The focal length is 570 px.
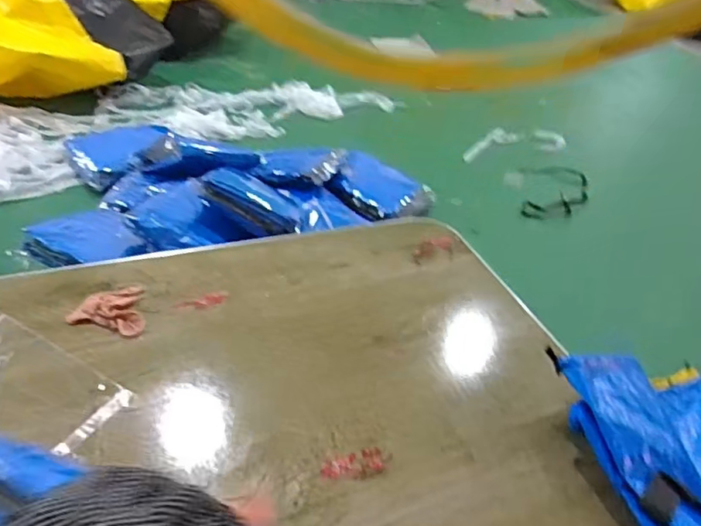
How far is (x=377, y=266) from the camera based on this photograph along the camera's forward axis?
0.827 meters

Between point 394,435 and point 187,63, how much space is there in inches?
98.02

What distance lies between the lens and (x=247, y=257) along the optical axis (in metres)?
0.801

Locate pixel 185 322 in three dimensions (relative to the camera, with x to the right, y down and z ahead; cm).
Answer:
(-20.2, 7.2, 69.7)

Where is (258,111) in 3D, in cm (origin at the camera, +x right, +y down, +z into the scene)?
(-36.6, -60.6, 227.3)

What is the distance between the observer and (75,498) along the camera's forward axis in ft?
0.833

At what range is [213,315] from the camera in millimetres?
714

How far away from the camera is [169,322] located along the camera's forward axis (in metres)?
0.692

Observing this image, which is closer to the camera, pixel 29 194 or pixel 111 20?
pixel 29 194

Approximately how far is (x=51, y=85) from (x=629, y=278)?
202.4 centimetres

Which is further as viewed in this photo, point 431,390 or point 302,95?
point 302,95

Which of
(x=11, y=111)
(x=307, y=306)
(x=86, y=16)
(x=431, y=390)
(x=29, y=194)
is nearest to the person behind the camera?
(x=431, y=390)

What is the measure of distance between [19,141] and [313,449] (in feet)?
5.370

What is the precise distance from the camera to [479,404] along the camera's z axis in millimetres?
662

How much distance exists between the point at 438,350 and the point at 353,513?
24.7cm

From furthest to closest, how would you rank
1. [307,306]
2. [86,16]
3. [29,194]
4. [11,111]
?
[86,16] > [11,111] > [29,194] > [307,306]

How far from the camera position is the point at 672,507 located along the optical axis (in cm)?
54.5

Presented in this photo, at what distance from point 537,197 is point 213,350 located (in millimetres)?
1668

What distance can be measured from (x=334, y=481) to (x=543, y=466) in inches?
9.06

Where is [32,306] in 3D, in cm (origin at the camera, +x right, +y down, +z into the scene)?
(-38.1, 5.2, 68.4)

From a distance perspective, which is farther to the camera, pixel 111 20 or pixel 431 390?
pixel 111 20

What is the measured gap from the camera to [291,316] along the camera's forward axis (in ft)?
2.397

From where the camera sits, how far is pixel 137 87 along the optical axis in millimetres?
2273
